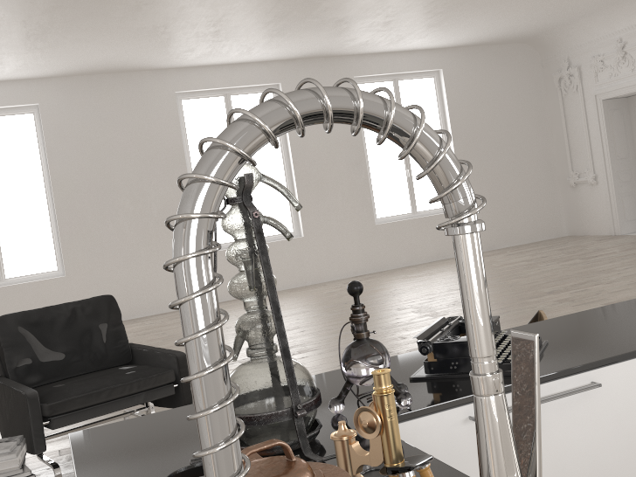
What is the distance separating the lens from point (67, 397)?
14.6ft

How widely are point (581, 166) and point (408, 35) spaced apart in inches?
173

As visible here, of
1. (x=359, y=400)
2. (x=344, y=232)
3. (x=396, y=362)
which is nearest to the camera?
(x=359, y=400)

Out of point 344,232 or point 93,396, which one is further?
point 344,232

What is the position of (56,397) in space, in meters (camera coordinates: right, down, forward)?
(-1.48, 0.90, 4.46)

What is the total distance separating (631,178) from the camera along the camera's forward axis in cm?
1361

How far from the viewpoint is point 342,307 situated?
9.93m

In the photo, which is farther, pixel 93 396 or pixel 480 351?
pixel 93 396

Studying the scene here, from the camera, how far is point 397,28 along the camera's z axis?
459 inches

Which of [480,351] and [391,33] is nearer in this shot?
[480,351]

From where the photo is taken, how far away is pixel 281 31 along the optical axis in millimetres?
10744

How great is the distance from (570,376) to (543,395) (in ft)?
0.30

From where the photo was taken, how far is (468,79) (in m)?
14.2

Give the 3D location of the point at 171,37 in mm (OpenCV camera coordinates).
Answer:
(-1935, -2666, 10209)

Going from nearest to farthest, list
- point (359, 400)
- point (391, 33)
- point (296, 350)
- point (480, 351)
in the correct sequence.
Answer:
point (480, 351) < point (359, 400) < point (296, 350) < point (391, 33)

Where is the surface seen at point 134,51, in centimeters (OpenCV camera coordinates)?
(-256, -260, 1077)

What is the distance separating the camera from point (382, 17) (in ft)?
35.4

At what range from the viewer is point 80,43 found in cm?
986

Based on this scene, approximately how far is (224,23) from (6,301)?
207 inches

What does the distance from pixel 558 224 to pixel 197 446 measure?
14.0m

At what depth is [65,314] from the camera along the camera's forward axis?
5.26 metres

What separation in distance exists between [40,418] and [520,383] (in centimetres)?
433

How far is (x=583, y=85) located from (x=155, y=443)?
13419 millimetres
